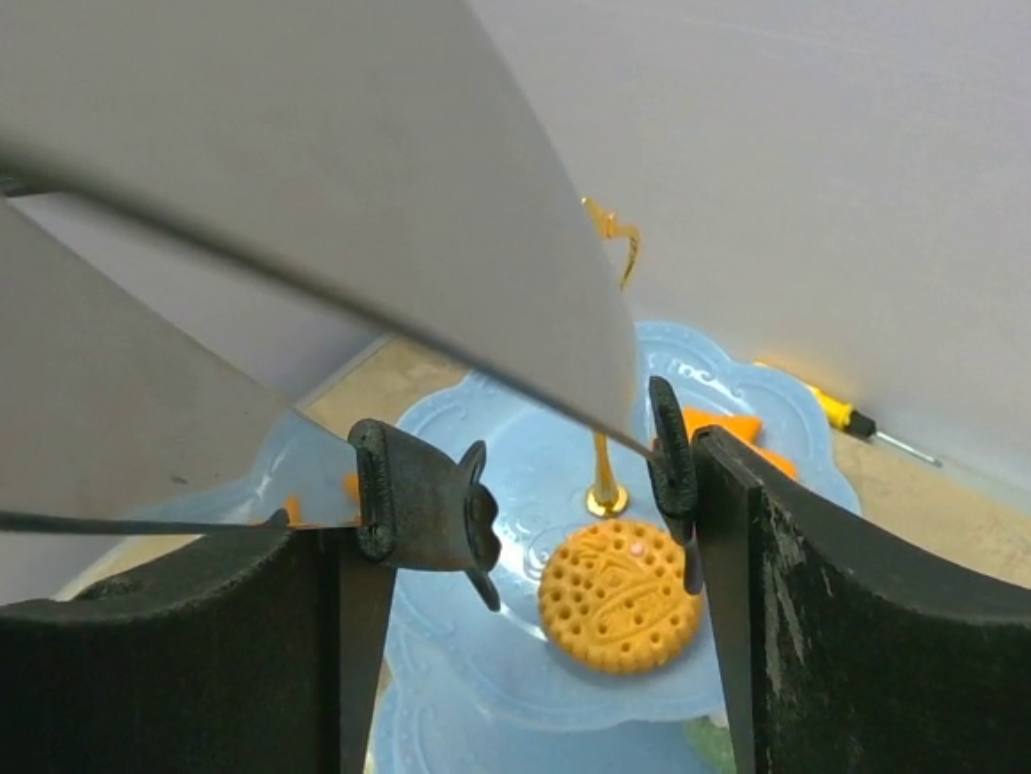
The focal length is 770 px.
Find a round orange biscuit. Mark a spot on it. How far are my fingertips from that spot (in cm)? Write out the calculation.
Where the fingertips would meet: pixel (549, 440), depth ≈ 15.0 cm
Round orange biscuit: pixel (618, 613), depth ≈ 21.9 cm
Forward = object depth - fingertip depth = 21.9 - 15.0 = 6.9 cm
Right of the fingertips ≈ 1.9 cm
Down from the fingertips ≈ 5.6 cm
Straight-line distance = √(forward² + right² + down²) = √(6.9² + 1.9² + 5.6²) = 9.1 cm
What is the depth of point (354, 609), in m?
0.11
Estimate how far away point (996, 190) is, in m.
0.39
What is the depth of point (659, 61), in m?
0.49
